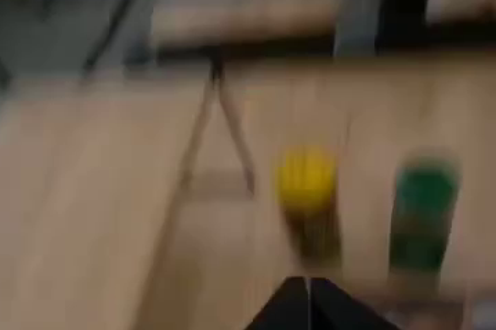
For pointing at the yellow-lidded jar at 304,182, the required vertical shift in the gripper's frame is down.
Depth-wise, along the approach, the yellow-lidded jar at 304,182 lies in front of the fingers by 22.4 cm.
